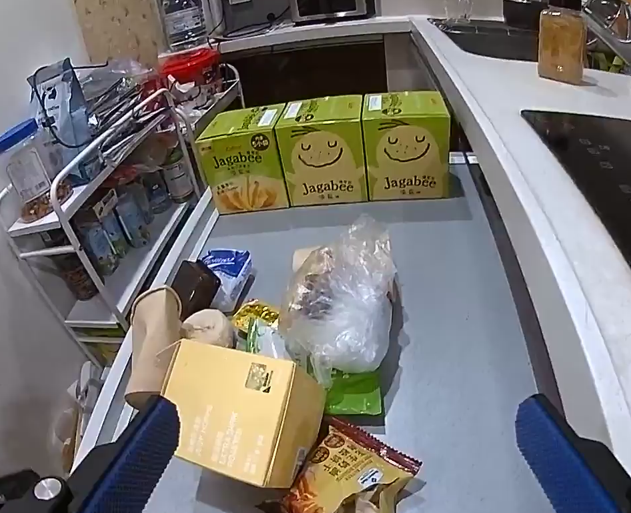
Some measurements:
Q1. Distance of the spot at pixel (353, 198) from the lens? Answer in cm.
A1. Estimated at 52.5cm.

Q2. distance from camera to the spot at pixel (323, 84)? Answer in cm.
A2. 144.7cm from the camera.

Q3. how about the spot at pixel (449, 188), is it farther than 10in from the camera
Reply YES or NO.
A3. YES

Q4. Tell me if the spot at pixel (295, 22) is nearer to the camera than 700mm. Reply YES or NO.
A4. NO

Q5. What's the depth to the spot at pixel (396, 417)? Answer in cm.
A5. 29.0cm from the camera.

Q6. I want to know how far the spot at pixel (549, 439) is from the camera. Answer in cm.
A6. Close to 8.1cm.

